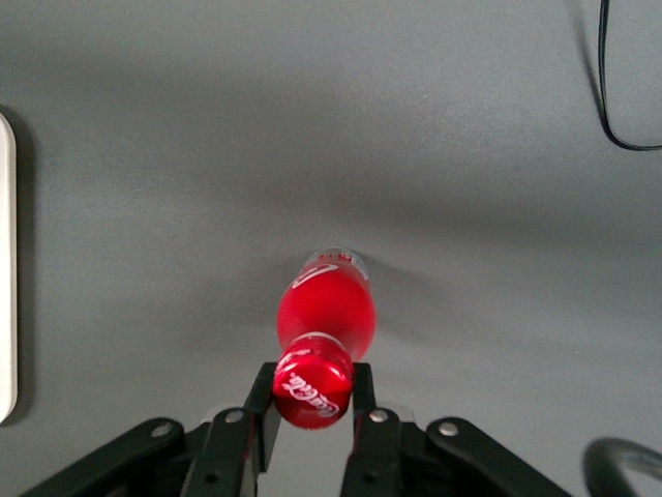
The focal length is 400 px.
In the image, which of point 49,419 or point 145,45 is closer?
point 145,45

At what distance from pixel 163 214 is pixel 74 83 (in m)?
0.12

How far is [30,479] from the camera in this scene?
340 mm

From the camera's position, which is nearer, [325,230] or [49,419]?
[325,230]

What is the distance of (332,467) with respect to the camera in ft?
1.09

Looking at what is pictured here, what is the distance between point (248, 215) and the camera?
0.31 meters

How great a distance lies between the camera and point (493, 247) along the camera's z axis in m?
0.31

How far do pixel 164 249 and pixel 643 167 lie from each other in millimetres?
373

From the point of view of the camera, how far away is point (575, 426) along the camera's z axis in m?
0.33

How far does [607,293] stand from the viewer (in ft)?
1.02

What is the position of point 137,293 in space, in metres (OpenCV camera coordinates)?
(-0.158, 0.035, 0.316)

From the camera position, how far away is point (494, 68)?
292mm

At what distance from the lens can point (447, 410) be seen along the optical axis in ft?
1.07

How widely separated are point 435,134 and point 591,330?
0.657ft

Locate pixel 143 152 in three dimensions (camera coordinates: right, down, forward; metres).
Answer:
(-0.147, -0.073, 0.302)

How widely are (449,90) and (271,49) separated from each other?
0.442 feet

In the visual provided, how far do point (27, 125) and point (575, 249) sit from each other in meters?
0.43

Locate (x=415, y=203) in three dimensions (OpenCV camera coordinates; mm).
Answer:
(61, -35, 305)

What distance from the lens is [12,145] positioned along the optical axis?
298 millimetres

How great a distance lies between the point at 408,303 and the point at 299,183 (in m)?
0.13

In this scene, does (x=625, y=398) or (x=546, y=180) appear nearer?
(x=546, y=180)
